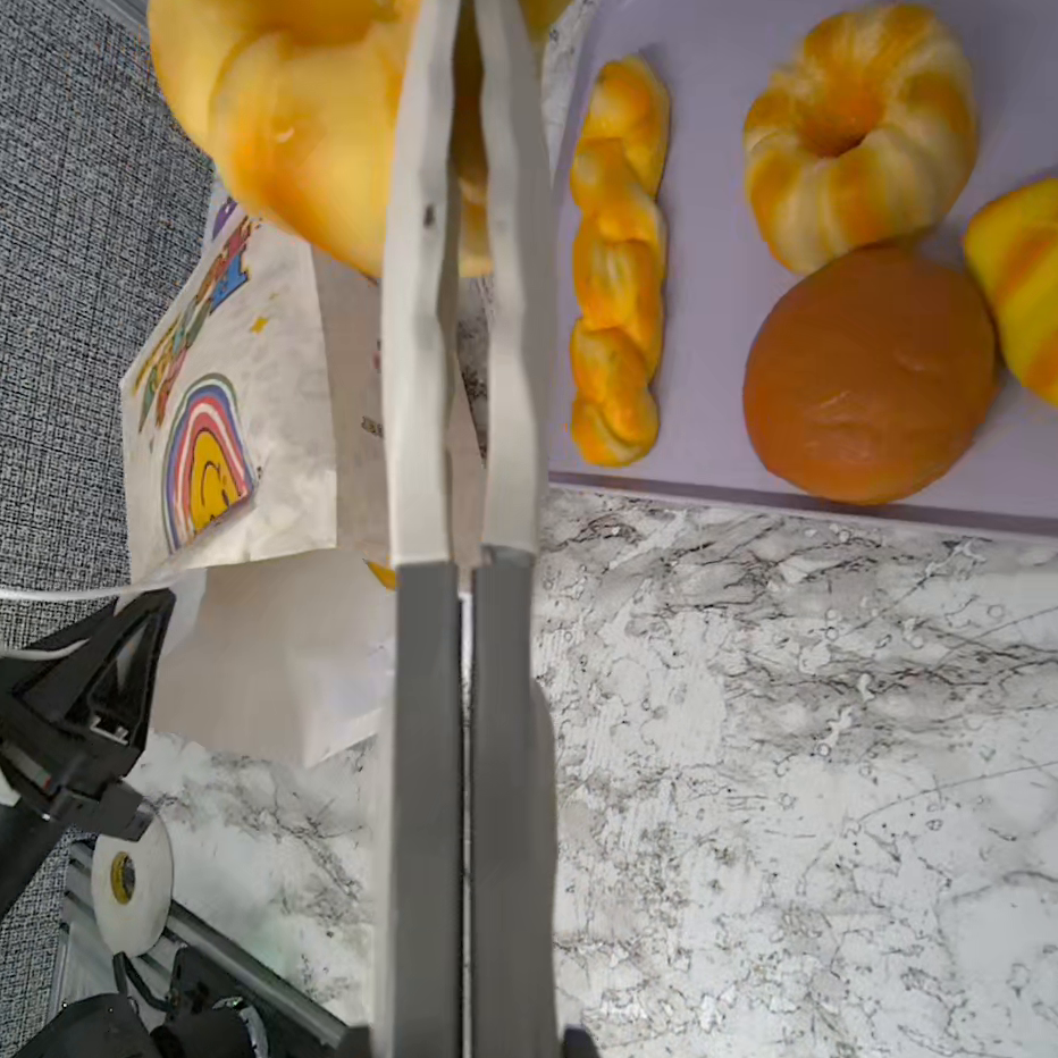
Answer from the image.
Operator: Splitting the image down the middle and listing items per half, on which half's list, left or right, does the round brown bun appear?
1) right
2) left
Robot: 1)
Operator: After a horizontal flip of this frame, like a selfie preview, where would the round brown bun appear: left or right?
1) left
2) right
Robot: 1)
